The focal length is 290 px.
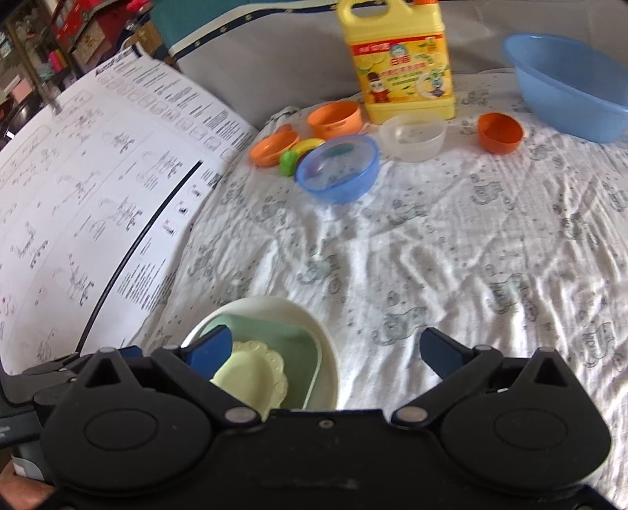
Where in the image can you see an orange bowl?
[336,117]

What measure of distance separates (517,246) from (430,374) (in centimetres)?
14.9

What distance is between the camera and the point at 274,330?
258 millimetres

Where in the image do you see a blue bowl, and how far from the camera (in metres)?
(337, 168), 0.367 metres

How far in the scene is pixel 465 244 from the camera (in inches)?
10.26

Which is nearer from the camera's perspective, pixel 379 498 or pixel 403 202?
pixel 379 498

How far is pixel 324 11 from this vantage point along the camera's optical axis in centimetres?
42.8

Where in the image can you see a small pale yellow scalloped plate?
(251, 372)

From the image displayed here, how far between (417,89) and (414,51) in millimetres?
61

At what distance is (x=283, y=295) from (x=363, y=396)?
0.130m

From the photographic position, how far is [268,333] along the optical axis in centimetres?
26.0

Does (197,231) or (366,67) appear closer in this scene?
(366,67)

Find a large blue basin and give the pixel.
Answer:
(568, 105)

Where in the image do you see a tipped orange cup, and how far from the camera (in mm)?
(501,133), 318 mm

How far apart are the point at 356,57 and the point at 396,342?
15.41 inches

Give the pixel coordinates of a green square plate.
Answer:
[290, 341]

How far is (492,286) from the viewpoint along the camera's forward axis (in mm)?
224

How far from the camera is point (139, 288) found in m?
0.393

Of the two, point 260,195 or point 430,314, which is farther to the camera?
point 260,195

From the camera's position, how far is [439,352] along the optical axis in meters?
0.108

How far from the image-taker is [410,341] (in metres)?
0.224

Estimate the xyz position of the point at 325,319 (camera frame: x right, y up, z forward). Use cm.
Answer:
(0.1, -5.5, 26.0)

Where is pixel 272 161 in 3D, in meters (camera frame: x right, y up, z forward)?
(-0.086, 0.159, 0.454)
